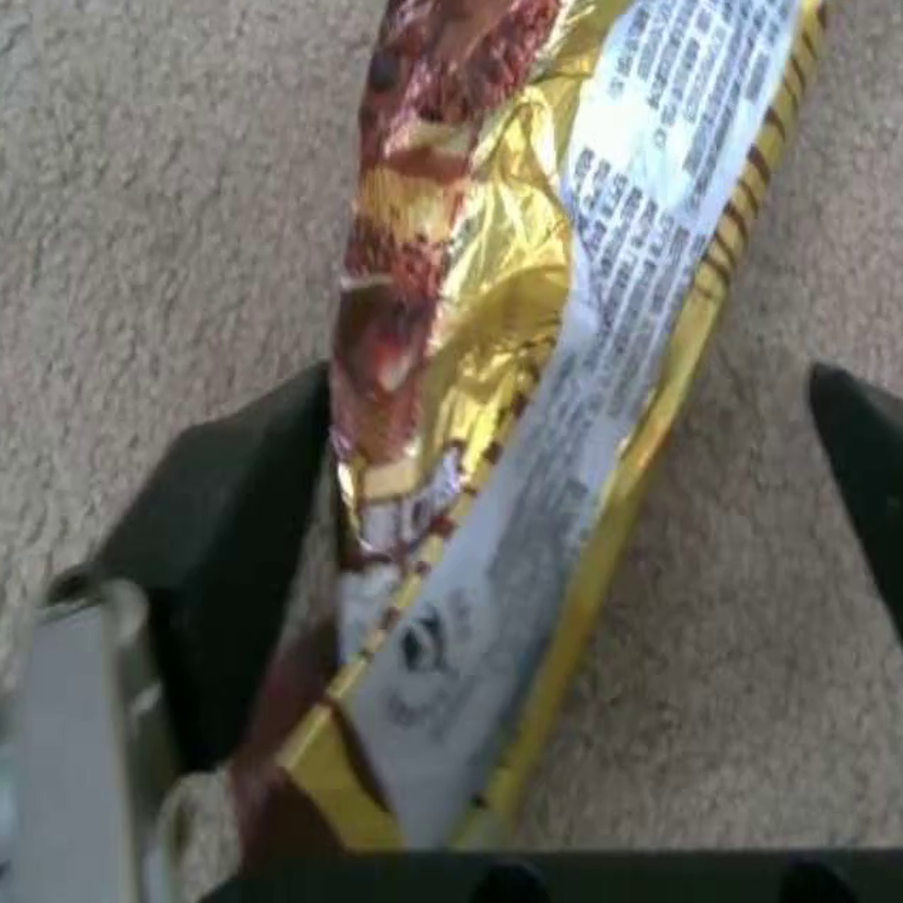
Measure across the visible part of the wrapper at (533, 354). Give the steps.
Physical span ~ 5.4 cm
Edges: (343, 283), (677, 409)
Span in pixels = sqrt((677 - 343)**2 + (409 - 283)**2) = 357 px
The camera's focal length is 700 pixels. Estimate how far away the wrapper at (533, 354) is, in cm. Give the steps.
Depth = focal length * physical span / span in pixels = 700 * 5.4 / 357 = 10.6 cm
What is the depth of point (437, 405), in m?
0.101
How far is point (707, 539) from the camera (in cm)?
12.3
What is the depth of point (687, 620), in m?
0.120
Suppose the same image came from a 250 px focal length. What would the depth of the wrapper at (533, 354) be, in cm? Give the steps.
Depth = focal length * physical span / span in pixels = 250 * 5.4 / 357 = 3.8 cm
